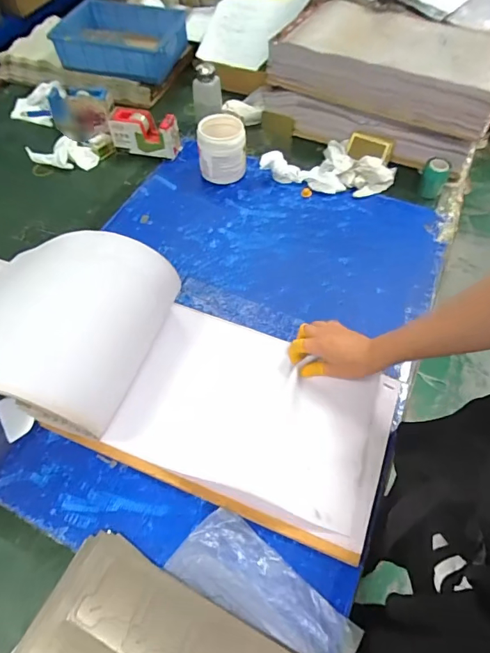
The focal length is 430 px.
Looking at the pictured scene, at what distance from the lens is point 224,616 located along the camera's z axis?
483 mm

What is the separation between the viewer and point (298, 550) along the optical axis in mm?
526

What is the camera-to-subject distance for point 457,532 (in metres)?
0.36

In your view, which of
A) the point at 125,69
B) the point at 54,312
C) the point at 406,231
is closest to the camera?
the point at 54,312

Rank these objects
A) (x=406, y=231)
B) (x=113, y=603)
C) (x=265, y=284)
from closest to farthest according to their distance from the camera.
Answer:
1. (x=113, y=603)
2. (x=265, y=284)
3. (x=406, y=231)

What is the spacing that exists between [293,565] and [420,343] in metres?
0.31

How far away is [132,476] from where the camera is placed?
1.888ft

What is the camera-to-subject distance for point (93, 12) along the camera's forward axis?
3.399 feet

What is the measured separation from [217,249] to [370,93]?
0.46 metres

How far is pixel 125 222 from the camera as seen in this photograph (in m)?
0.83

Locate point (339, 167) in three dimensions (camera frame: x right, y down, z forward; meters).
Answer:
(0.200, -0.334, 0.897)

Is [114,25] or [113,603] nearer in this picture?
[113,603]

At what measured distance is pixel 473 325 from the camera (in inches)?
18.83

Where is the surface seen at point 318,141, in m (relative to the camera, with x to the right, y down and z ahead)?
(0.172, -0.435, 1.003)

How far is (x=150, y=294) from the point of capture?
0.63m

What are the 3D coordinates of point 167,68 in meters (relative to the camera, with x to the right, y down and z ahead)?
(-0.180, -0.603, 0.995)

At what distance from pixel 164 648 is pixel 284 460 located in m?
0.26

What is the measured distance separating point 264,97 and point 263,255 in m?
0.42

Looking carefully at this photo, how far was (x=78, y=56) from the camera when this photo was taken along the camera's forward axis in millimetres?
970

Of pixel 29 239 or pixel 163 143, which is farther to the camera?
pixel 163 143

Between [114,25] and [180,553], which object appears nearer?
[180,553]

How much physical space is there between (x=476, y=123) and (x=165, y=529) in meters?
0.90

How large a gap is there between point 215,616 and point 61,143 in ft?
2.94
